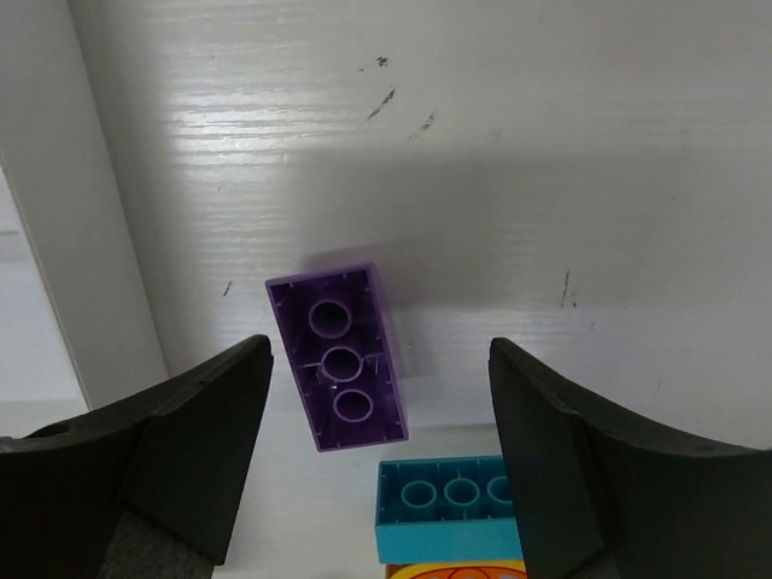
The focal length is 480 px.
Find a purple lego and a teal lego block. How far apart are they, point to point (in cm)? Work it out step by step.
Purple lego: pixel (328, 313), depth ~ 14.5 cm
Teal lego block: pixel (443, 509), depth ~ 16.8 cm
Offset in the image plane ~ 8.1 cm
Depth offset = 16.8 - 14.5 = 2.3 cm
Distance = sqrt(offset in the image plane**2 + depth offset**2) = sqrt(8.1**2 + 2.3**2) = 8.4 cm
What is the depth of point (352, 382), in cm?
15.3
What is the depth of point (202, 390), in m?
0.098
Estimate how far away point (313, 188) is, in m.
0.149
